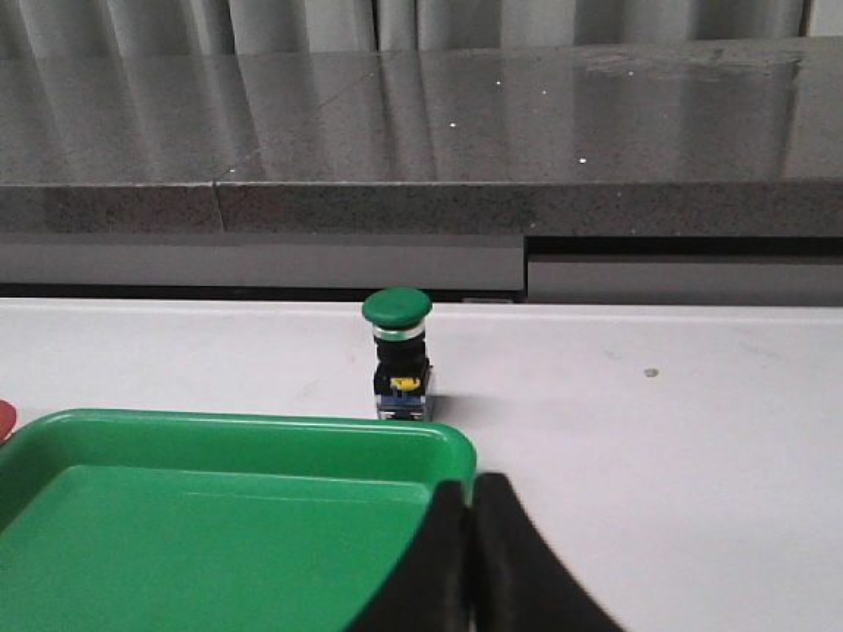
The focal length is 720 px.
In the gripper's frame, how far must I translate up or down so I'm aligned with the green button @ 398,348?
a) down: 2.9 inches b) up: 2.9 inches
a)
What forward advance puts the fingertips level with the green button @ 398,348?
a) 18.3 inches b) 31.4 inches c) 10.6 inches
c)
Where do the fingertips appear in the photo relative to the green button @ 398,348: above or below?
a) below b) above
a)
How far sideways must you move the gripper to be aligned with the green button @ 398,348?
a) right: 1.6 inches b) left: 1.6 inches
b)
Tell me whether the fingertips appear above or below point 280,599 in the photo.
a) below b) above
b)
